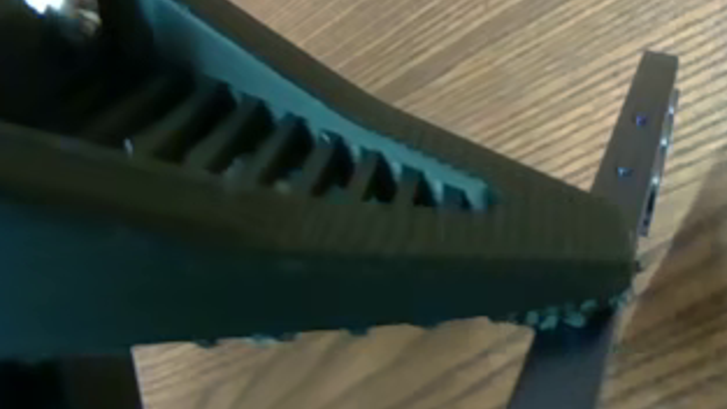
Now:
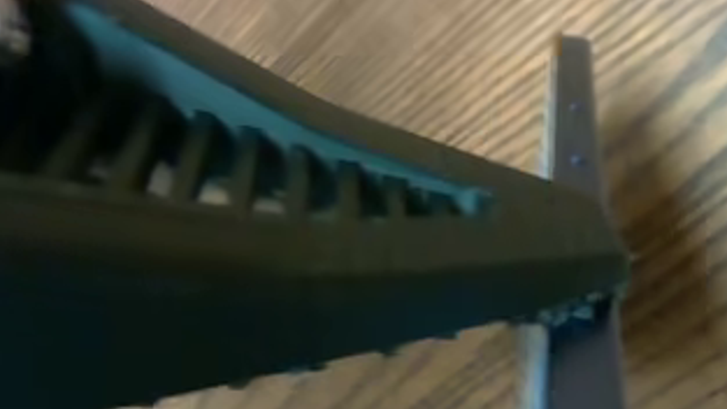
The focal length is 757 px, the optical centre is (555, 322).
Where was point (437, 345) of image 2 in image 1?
[502, 369]
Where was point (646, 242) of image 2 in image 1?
[719, 314]
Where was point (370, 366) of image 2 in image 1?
[433, 377]
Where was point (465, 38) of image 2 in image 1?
[579, 101]
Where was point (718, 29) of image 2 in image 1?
out of view
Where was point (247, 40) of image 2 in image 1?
[365, 58]
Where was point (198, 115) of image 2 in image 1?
moved
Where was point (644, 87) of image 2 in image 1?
out of view
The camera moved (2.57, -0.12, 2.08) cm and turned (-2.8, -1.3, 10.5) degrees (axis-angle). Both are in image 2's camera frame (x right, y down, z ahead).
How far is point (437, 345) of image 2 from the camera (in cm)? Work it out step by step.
Same point in image 1: (502, 369)
Lens distortion: small
With the camera's turn undone = (502, 369) rotated by (2.8, 1.3, -10.5) degrees = (525, 339)
Shift in x = 525 - 437 = 88 px
Pixels from centre = 525 - 555 = -30 px
Depth = (focal length * move right - pixels from centre * move ahead) / shift = (757 * 2.57 - (-30) * 2.08) / 88 = (1945.49 - (-62.4)) / 88 = 2007.89 / 88 = 22.8 cm
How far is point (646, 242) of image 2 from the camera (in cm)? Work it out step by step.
Same point in image 1: (719, 314)
Lens distortion: small
With the camera's turn undone = (719, 314) rotated by (2.8, 1.3, -10.5) degrees = (730, 245)
Shift in x = 730 - 646 = 84 px
Pixels from centre = 730 - 555 = 175 px
Depth = (focal length * move right - pixels from centre * move ahead) / shift = (757 * 2.57 - 175 * 2.08) / 84 = (1945.49 - 364) / 84 = 1581.49 / 84 = 18.8 cm
